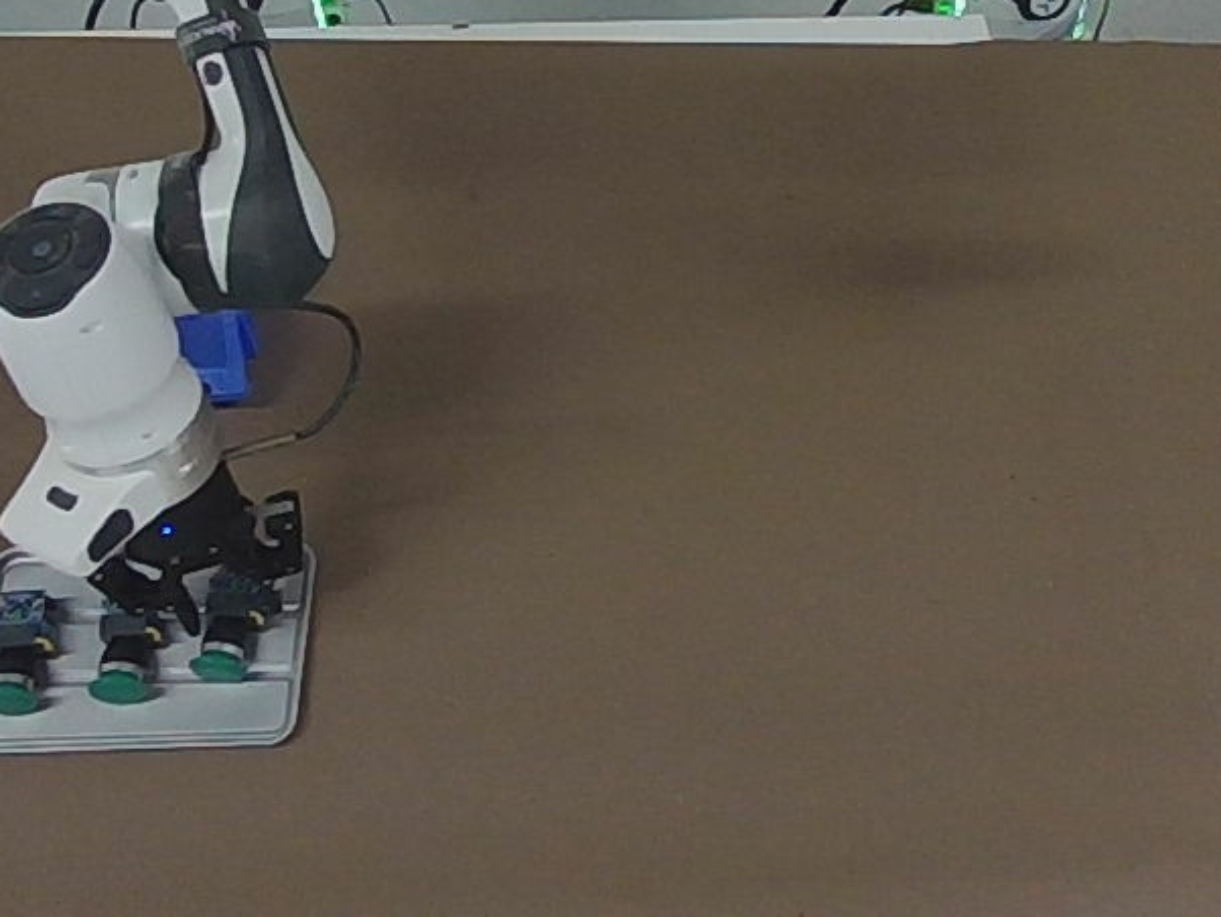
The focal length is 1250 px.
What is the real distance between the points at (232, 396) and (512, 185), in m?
0.313
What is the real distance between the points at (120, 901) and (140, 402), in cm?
34.7
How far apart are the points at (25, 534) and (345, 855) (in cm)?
29.8
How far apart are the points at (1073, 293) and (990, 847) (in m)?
0.465
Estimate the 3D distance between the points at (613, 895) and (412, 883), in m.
0.129
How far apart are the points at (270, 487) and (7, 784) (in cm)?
25.8
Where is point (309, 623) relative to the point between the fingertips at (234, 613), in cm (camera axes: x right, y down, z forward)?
5.1, 0.9, 0.8
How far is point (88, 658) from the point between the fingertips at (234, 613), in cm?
10.2
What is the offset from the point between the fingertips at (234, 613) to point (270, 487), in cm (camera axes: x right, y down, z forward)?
0.5, -7.8, 7.2
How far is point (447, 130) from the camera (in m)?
1.173
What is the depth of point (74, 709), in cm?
85.6
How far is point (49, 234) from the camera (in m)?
0.647
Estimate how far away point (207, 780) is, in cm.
83.4
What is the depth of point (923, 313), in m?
1.067
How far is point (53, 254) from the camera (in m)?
0.640
